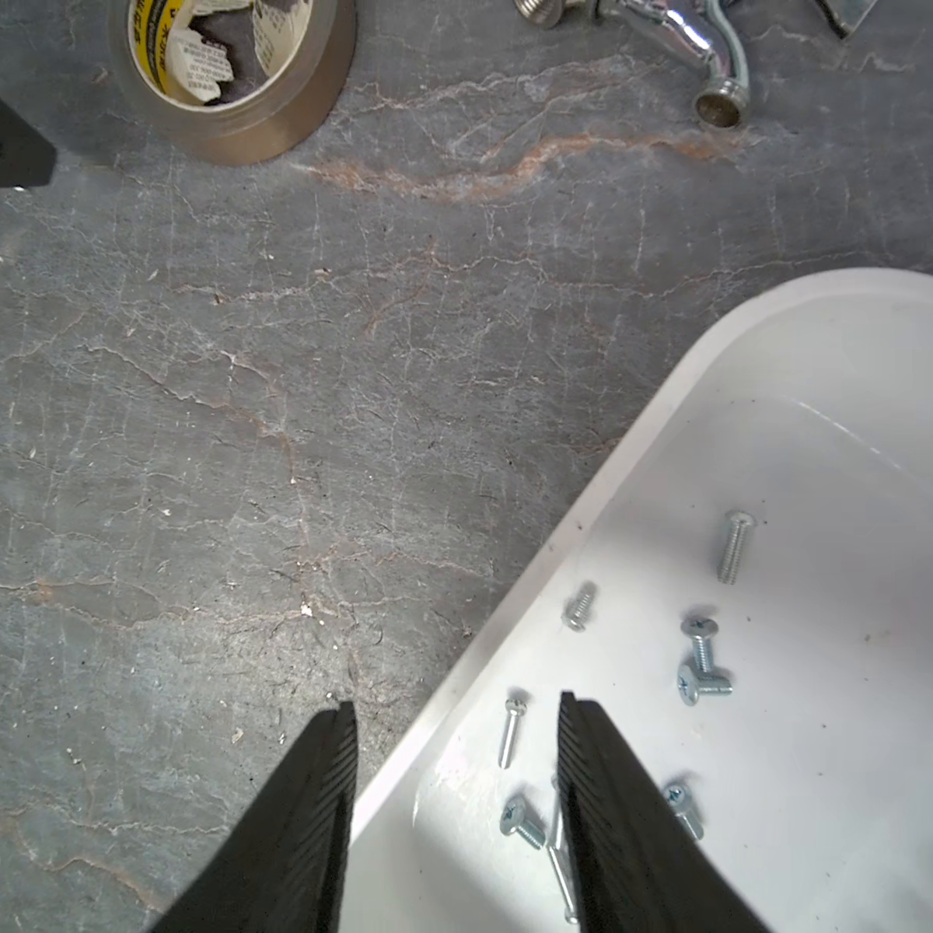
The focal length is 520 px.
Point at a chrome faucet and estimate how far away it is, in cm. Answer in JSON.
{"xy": [714, 40], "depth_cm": 17.9}
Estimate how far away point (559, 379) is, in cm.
19.7
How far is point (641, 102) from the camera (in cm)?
19.9
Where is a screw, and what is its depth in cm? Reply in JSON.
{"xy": [740, 519], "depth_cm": 17.7}
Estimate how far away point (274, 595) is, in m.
0.21
